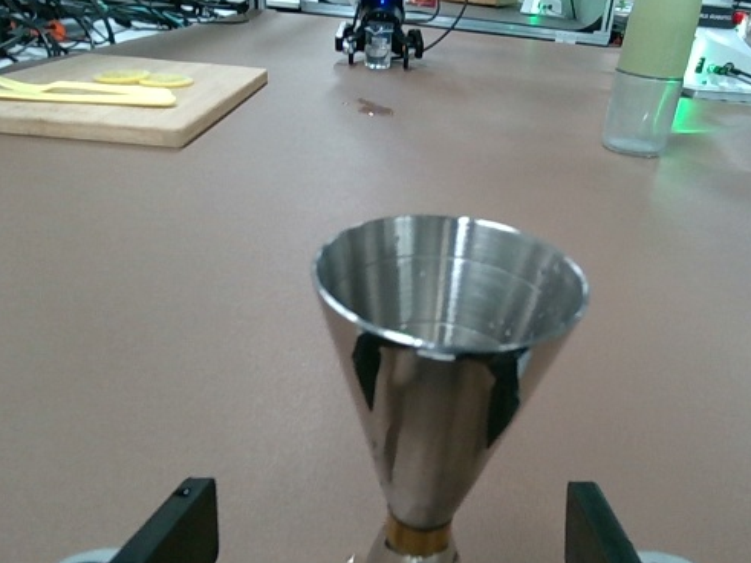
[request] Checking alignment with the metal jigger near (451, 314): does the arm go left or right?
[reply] Right
